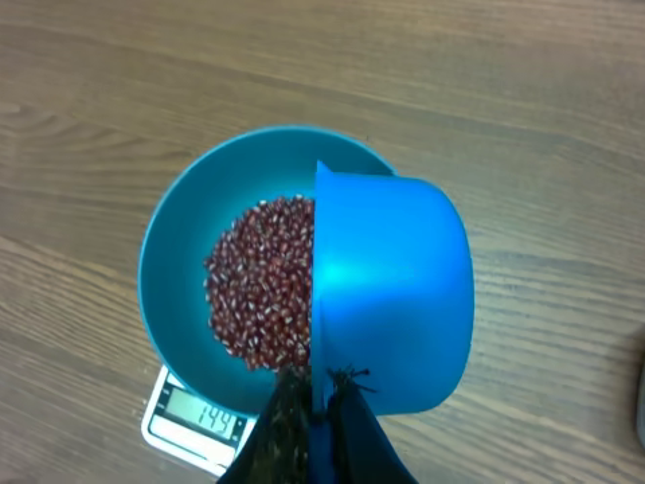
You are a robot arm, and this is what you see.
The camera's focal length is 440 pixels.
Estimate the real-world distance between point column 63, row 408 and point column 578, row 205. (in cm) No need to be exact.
43cm
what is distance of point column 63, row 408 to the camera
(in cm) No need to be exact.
34cm
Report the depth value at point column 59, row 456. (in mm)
327mm
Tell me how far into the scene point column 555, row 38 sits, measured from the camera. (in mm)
378mm
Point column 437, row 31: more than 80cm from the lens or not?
no
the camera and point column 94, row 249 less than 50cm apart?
yes
